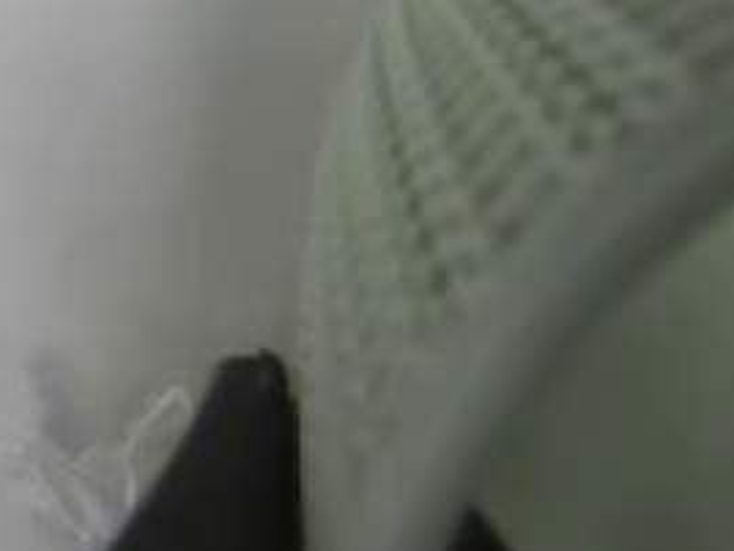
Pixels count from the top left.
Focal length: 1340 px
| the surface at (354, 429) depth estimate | 10.4 centimetres |
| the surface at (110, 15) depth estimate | 20.7 centimetres |
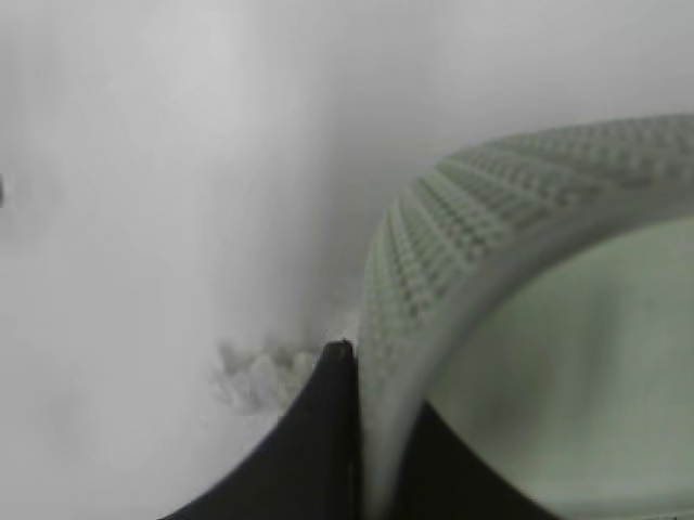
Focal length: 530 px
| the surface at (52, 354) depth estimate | 26.6 centimetres |
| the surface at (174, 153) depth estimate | 24.0 centimetres |
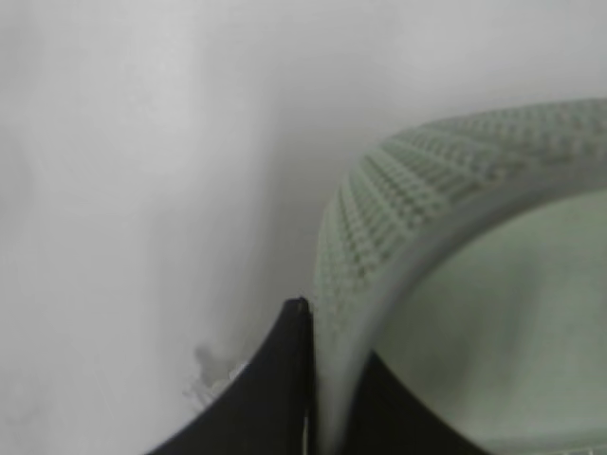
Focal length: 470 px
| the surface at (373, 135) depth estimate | 20.3 centimetres |
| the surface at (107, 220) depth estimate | 20.0 centimetres |
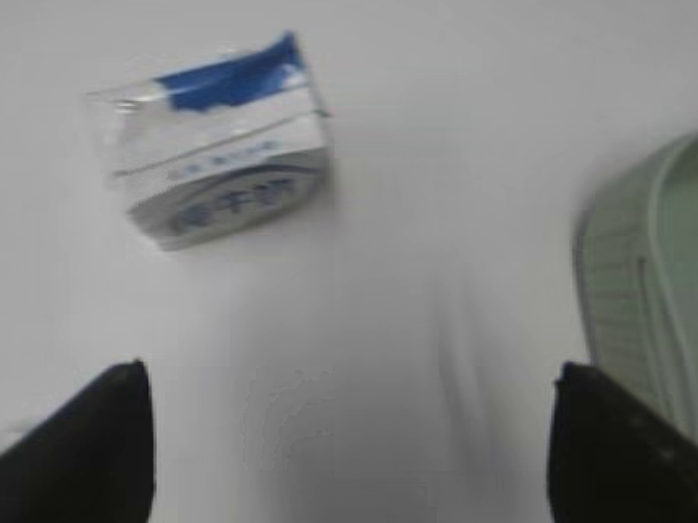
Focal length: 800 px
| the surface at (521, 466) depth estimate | 32.8 centimetres |
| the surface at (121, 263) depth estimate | 31.4 centimetres |
